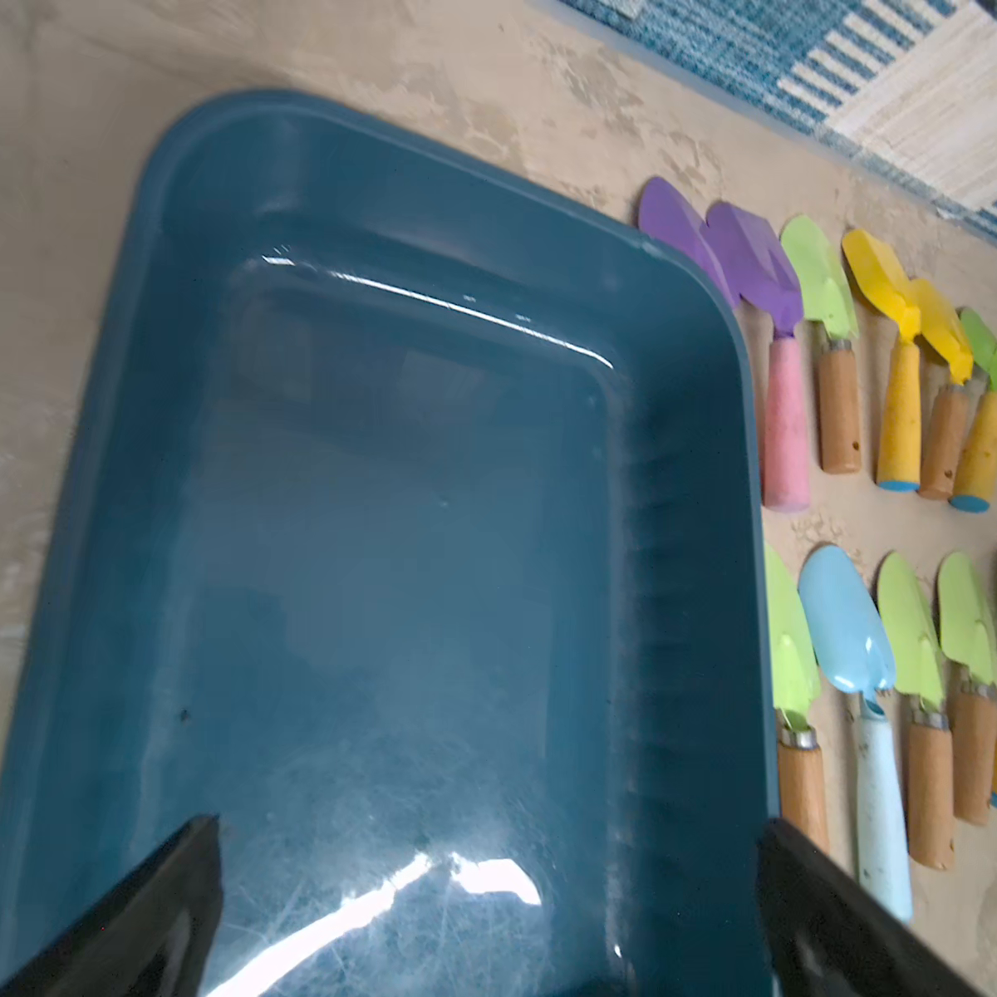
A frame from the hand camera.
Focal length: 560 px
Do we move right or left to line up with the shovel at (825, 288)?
I'm going with right.
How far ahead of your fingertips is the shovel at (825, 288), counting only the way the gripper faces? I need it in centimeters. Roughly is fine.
Approximately 36 centimeters.
